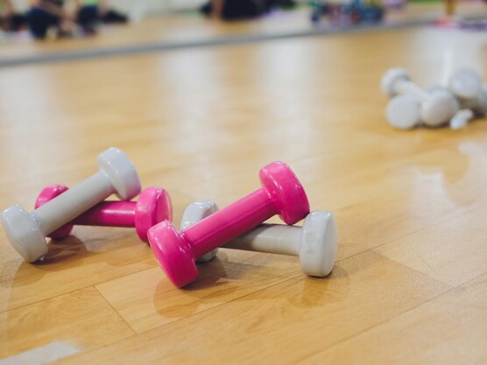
[request] how long is the dumbbell end weight at (172, 254) actually, not in the image
[cm]
[reply] Approximately 6.4 centimetres
[request] Tell me how far into the scene the dumbbell at (229, 223) sits, measured from the camera. [cm]
[reply] Approximately 91.8 centimetres
[request] how big is the white dumbbell end cap at (318, 243) lengthwise
[cm]
[reply] Approximately 6.4 centimetres
